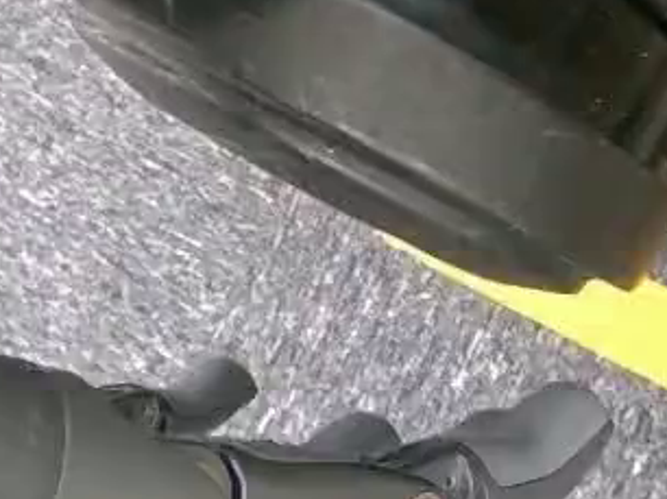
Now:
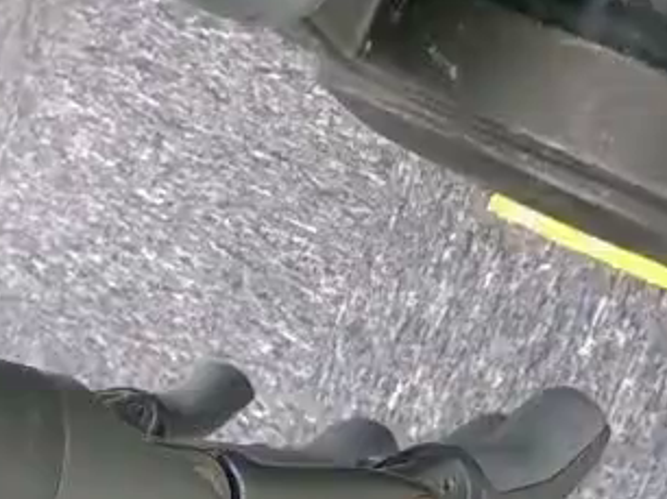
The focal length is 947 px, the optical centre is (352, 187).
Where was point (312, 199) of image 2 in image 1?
[199, 213]
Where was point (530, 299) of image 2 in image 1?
[408, 327]
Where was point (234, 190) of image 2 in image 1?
[120, 198]
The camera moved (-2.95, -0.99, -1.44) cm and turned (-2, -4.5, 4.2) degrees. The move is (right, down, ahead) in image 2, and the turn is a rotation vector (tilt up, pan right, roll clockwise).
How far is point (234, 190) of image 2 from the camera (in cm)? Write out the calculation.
In image 1: (120, 198)
Lens distortion: small
Without the rotation = (120, 198) rotated by (2, 4.5, -4.2) degrees = (198, 179)
Shift in x = 198 - 234 = -36 px
Pixels from centre = 198 - 352 = -154 px
Depth = (focal length * move right - pixels from centre * move ahead) / shift = (947 * (-2.95) - (-154) * (-1.44)) / (-36) = (-2793.65 - 221.76) / (-36) = -3015.41 / (-36) = 83.8 cm
